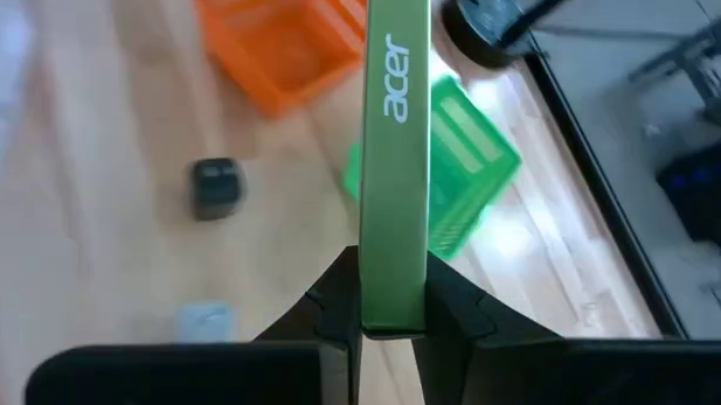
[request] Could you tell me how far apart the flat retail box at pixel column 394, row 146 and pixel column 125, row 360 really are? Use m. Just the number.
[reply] 0.065
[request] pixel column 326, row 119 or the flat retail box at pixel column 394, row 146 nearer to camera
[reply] flat retail box at pixel column 394, row 146
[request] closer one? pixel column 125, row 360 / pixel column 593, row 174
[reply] pixel column 125, row 360
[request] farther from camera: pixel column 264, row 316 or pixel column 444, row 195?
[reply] pixel column 444, row 195
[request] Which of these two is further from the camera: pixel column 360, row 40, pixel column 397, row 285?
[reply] pixel column 360, row 40
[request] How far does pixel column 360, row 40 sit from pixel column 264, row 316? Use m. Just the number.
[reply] 0.274
